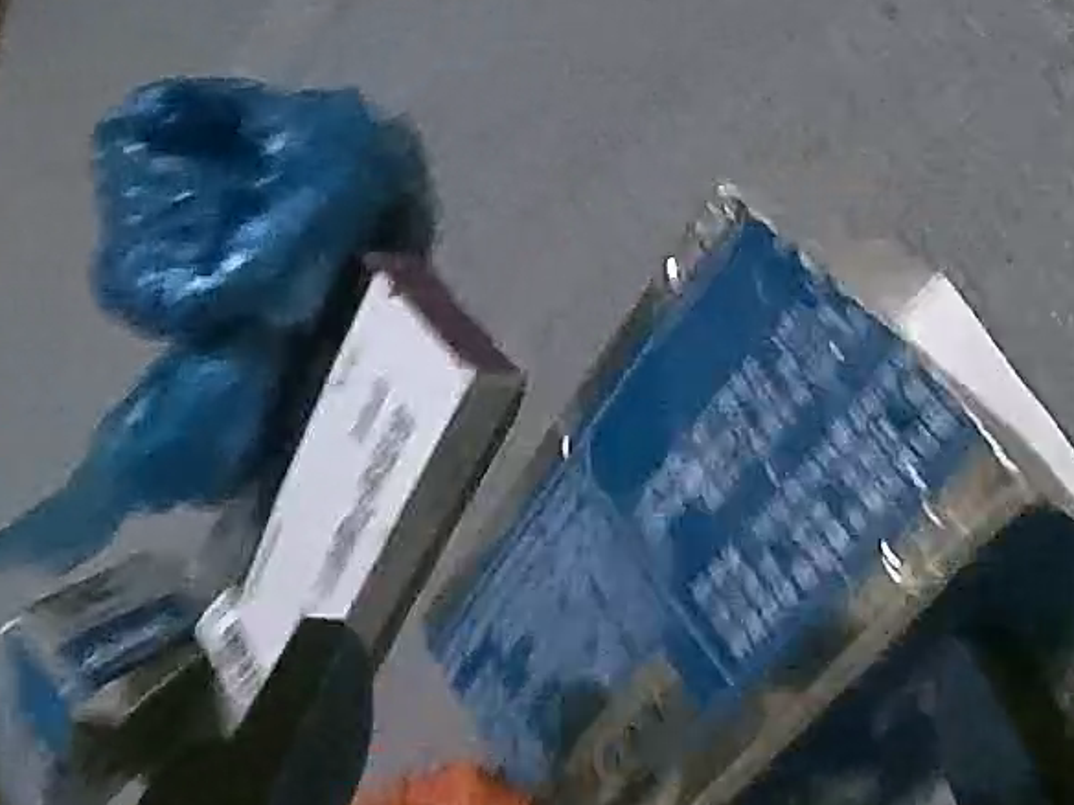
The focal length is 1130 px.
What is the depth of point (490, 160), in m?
0.225
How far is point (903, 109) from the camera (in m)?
0.161
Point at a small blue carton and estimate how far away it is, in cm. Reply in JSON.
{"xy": [802, 476], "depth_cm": 12.1}
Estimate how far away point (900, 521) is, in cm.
11.2
